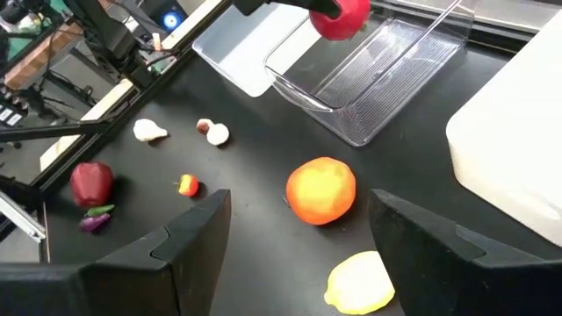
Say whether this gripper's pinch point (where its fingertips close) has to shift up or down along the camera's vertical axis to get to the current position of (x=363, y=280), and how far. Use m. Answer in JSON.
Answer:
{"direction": "down", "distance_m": 0.092}

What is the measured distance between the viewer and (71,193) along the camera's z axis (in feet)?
2.000

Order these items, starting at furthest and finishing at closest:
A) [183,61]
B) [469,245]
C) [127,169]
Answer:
[183,61] → [127,169] → [469,245]

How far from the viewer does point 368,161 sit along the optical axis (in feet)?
1.155

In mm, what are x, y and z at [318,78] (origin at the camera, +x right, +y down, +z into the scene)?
(62, -125, 456)

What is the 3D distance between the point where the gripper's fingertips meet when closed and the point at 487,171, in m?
0.200

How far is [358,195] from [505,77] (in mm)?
179

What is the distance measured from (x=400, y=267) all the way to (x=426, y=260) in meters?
0.014

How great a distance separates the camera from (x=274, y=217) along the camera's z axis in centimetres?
37.0

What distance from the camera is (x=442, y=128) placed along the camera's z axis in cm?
33.2

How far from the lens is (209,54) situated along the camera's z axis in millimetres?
573

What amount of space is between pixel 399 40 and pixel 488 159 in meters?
0.259

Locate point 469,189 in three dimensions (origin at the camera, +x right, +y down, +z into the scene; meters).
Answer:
(0.192, 0.032, 0.286)

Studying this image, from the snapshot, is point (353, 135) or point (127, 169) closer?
point (353, 135)

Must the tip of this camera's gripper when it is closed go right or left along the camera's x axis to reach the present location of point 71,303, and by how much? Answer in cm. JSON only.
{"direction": "left", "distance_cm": 3.6}

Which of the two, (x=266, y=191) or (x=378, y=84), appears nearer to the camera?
(x=378, y=84)

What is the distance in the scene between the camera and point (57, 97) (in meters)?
1.635

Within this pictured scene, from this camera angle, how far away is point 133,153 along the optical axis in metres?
0.583

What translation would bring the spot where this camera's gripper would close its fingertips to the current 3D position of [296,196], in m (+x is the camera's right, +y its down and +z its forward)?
(0.008, 0.023, 0.196)

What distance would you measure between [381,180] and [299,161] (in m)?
0.114

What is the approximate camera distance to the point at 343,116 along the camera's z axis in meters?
0.294

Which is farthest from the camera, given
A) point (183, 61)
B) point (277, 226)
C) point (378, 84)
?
point (183, 61)

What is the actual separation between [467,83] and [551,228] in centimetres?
19.0

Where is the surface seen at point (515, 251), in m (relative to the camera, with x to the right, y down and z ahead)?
(0.053, 0.021, 0.064)

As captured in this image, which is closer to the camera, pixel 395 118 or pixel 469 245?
pixel 469 245

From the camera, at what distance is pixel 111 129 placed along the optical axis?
0.649 meters

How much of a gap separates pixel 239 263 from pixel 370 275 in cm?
17.1
